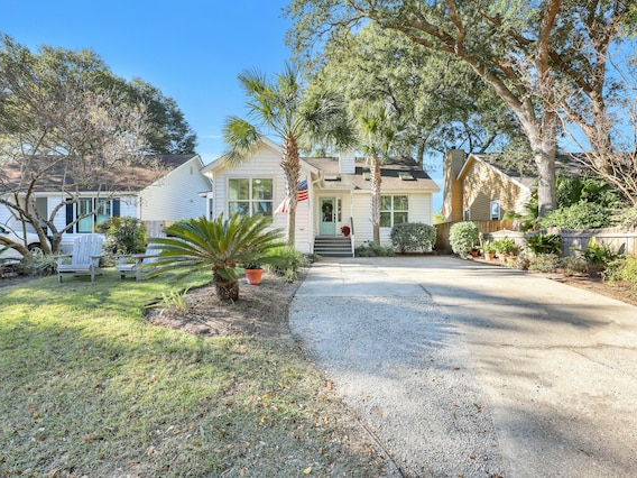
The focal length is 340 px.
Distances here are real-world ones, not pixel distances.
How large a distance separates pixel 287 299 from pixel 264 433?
3522 mm

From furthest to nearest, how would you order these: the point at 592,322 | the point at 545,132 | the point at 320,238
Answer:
the point at 320,238
the point at 545,132
the point at 592,322

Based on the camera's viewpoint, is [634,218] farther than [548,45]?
No

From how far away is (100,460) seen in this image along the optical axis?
2.32 m

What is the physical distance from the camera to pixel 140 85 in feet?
99.6

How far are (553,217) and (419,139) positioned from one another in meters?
16.1

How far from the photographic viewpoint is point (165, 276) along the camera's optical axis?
837 centimetres

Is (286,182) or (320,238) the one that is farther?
(320,238)

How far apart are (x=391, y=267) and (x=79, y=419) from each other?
8.85 m

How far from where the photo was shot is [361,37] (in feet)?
59.0

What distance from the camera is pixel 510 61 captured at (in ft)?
40.4

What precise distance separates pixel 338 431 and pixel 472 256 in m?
13.3

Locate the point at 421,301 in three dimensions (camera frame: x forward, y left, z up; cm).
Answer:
(583, -179, -108)

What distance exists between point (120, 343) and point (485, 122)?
2383 centimetres

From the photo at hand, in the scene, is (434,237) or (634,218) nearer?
(634,218)

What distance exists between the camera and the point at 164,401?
291 centimetres

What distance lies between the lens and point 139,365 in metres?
3.50

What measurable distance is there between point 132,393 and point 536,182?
1580 centimetres

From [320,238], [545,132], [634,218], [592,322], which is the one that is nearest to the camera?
[592,322]

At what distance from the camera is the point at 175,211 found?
67.0 ft

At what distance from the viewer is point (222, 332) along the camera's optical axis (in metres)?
4.25

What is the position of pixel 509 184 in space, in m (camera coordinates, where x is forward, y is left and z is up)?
(16.71, -9.66, 2.74)

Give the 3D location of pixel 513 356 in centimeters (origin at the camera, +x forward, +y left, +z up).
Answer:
(373, -219, -132)
